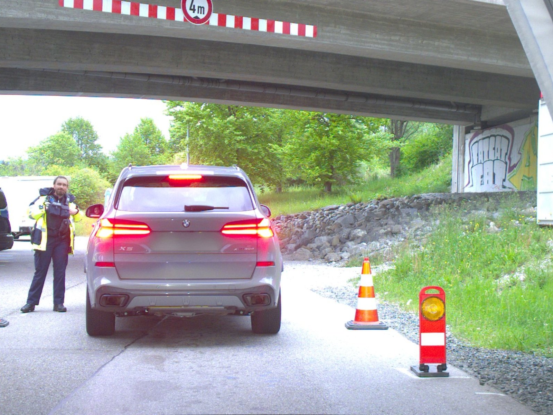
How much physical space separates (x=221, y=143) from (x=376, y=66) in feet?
62.2

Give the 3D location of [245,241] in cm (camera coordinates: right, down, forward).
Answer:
(-30, 32, 1133)

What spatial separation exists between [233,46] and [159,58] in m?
2.18

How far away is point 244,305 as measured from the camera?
11.2m

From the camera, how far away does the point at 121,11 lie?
22.9 meters

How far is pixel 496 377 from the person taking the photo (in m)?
9.86

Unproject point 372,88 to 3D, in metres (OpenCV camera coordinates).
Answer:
(2.68, -3.31, 33.16)

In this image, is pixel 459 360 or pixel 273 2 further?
pixel 273 2

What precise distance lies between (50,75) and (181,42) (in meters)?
5.34

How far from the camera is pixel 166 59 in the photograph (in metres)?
29.3

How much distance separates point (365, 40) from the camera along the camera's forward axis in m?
26.2

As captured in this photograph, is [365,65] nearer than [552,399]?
No

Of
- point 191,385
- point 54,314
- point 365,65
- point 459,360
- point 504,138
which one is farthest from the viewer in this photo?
point 504,138

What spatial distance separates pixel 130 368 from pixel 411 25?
18.2 meters

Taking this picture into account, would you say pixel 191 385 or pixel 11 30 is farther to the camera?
pixel 11 30

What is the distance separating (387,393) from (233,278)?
2610mm

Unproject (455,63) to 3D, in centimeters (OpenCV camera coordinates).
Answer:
(428, -342, 2836)

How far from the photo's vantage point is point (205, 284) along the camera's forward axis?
1121cm

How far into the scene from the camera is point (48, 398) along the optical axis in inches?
336

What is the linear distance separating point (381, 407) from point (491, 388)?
1272 millimetres

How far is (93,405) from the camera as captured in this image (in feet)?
27.4

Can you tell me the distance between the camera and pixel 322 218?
40091mm

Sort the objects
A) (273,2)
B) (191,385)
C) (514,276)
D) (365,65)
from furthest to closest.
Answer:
(365,65), (273,2), (514,276), (191,385)
